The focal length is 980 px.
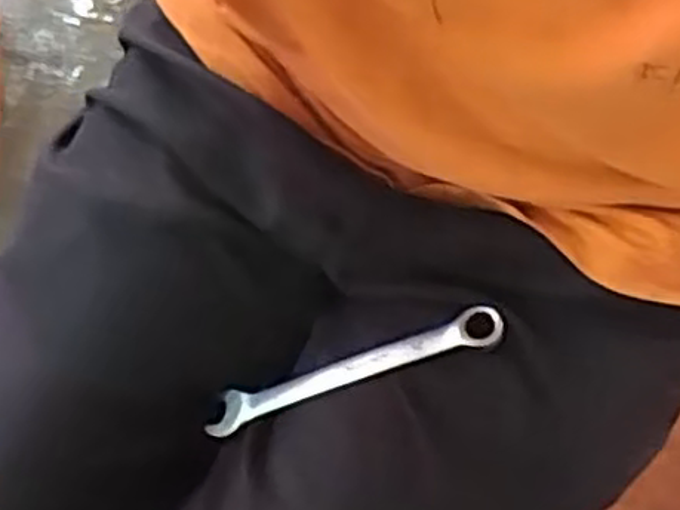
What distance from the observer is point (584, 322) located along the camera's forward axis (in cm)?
43.1

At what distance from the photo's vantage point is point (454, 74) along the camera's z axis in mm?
374

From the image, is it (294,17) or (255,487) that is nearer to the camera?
(294,17)

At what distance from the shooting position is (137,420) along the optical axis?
1.544 feet

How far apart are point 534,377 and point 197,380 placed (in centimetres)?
16.4

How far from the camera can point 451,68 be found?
0.372 meters

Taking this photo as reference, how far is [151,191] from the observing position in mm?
463

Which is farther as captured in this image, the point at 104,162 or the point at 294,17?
the point at 104,162

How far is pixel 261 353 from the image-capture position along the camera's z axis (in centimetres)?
49.3

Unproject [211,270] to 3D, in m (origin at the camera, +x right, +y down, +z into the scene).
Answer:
(-0.063, 0.007, 0.478)

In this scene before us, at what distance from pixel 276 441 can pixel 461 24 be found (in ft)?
0.711

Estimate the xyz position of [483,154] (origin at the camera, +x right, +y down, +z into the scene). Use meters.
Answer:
(0.059, -0.041, 0.397)

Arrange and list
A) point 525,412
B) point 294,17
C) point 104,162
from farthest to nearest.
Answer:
point 104,162
point 525,412
point 294,17

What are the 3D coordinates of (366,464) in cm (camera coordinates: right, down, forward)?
(1.2, 9.2, 43.9)

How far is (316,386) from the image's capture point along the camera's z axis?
462mm

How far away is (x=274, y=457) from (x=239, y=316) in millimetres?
73

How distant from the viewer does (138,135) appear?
47.6cm

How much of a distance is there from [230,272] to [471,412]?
0.135m

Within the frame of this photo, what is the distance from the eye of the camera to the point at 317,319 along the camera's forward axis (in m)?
0.499

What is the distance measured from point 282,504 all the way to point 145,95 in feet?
0.682

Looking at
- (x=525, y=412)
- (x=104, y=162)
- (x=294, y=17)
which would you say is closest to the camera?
(x=294, y=17)

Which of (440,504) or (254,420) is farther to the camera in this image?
(254,420)

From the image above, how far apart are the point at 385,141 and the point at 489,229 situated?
62mm
